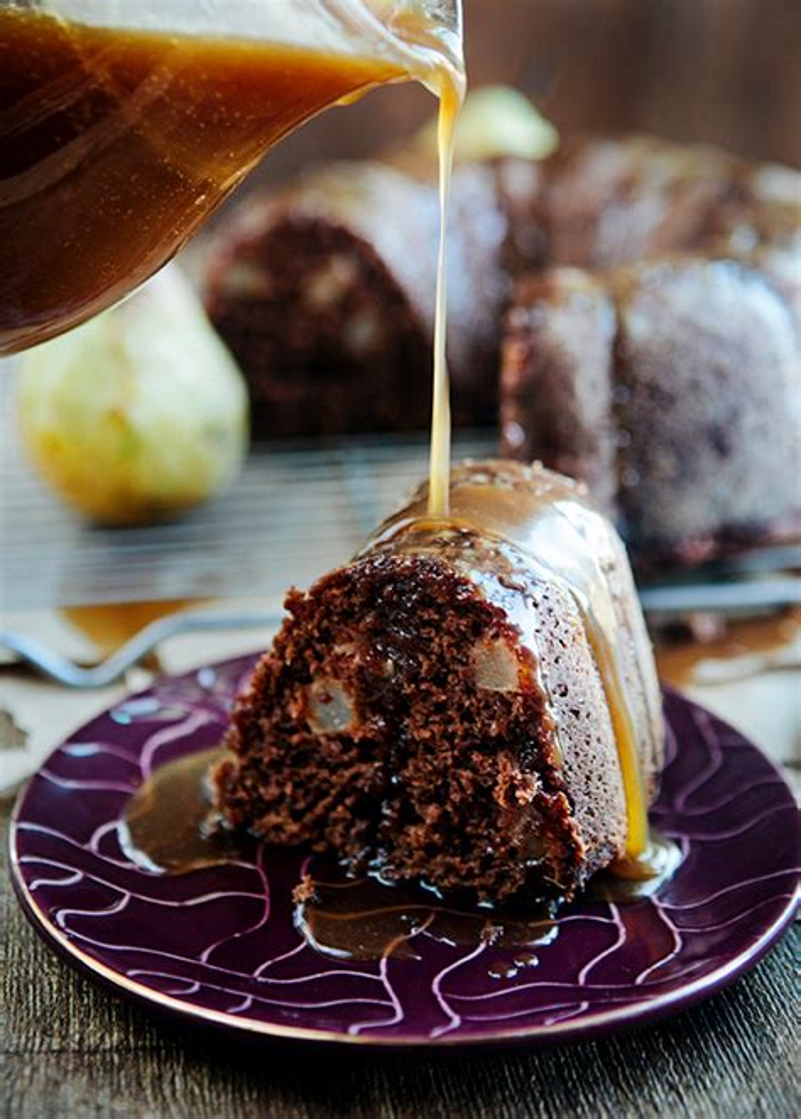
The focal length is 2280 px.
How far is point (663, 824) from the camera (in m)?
0.555
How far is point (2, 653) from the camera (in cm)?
68.2
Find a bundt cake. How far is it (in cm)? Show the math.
Location: (458, 698)
Opposite edges: (269, 840), (627, 567)
Size in the image = sqrt((627 - 269)^2 + (840 - 567)^2) = 450 px
Physical size ≈ 10.5 cm
Depth = focal length * physical size / size in the image = 2280 * 10.5 / 450 = 53.2 cm
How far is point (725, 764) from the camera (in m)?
0.579
